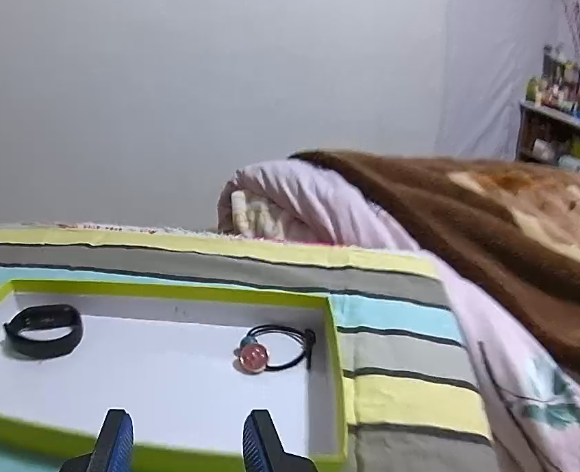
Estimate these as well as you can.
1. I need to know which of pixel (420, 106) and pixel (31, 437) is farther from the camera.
That would be pixel (420, 106).
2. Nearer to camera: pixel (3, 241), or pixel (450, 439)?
Pixel (450, 439), it seems.
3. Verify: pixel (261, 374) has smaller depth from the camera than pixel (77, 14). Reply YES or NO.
YES
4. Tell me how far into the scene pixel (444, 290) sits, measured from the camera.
Its depth is about 413 mm.
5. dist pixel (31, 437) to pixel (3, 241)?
Roughly 361 mm in a straight line.
